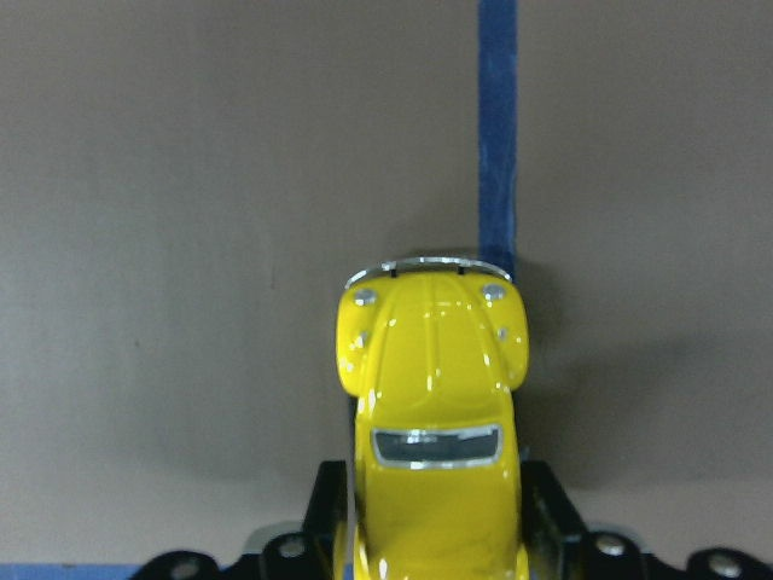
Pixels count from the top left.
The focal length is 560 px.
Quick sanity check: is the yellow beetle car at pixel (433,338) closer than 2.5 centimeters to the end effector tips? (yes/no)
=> No
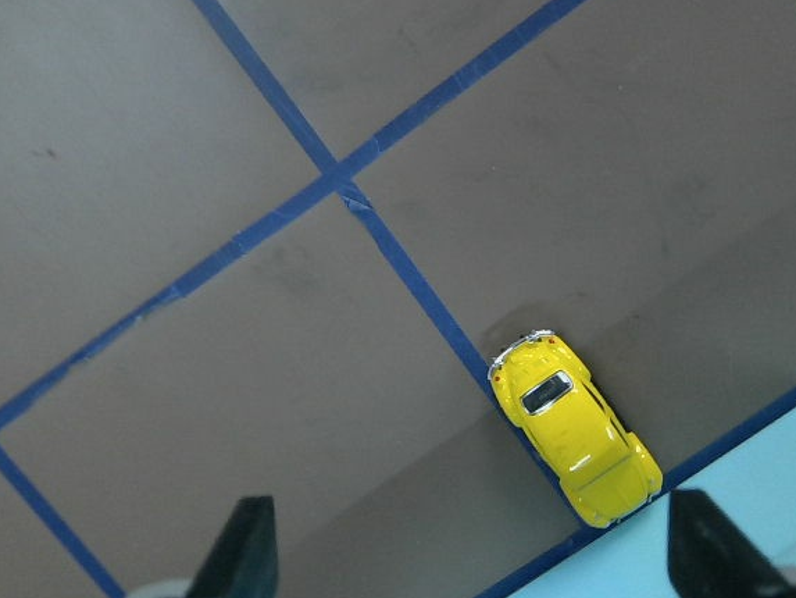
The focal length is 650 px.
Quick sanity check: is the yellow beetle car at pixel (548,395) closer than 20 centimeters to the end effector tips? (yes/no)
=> Yes
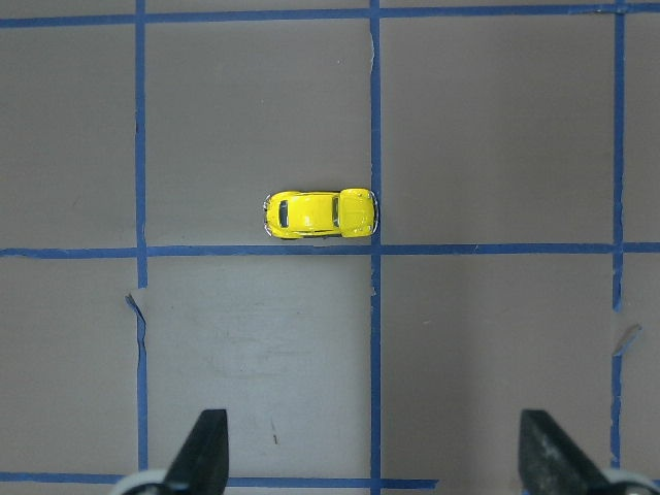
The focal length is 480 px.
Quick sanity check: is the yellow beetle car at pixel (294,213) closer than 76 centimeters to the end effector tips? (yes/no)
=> Yes
